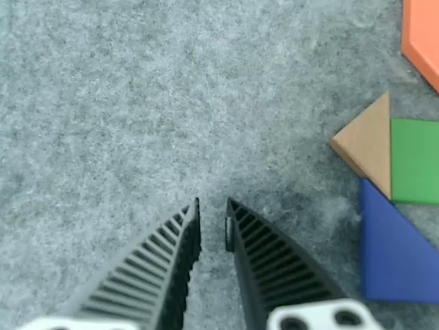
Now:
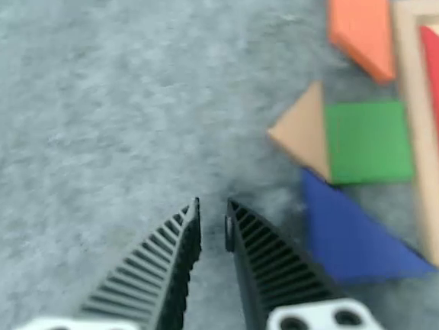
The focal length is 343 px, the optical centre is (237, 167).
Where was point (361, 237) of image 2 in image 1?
[417, 257]
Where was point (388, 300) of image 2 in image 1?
[433, 325]
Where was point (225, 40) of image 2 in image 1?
[294, 40]
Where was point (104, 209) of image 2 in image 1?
[155, 193]
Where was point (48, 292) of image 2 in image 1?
[91, 268]
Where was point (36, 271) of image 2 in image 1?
[81, 246]
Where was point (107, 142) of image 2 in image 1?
[165, 127]
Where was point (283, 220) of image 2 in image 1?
[338, 229]
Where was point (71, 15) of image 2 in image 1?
out of view
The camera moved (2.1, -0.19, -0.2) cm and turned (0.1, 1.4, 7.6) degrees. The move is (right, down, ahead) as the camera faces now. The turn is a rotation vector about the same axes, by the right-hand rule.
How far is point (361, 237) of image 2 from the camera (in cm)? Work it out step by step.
Same point in image 1: (417, 257)
Lens distortion: small
Without the rotation = (417, 257) rotated by (-0.1, -1.4, -7.6) degrees = (417, 233)
Parallax in x = 417 − 361 = 56 px
Pixels from centre = 417 − 237 = 180 px
Depth = (focal length × move right − pixels from centre × move ahead) ÷ parallax = (343 × 2.1 − 180 × (-0.2)) ÷ 56 = (720.3 − (-36)) ÷ 56 = 756.3 ÷ 56 = 13.5 cm
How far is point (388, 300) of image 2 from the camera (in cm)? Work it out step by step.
Same point in image 1: (433, 325)
Lens distortion: small
Without the rotation = (433, 325) rotated by (-0.1, -1.4, -7.6) degrees = (441, 297)
Parallax in x = 441 − 388 = 53 px
Pixels from centre = 441 − 237 = 204 px
Depth = (focal length × move right − pixels from centre × move ahead) ÷ parallax = (343 × 2.1 − 204 × (-0.2)) ÷ 53 = (720.3 − (-40.8)) ÷ 53 = 761.1 ÷ 53 = 14.4 cm
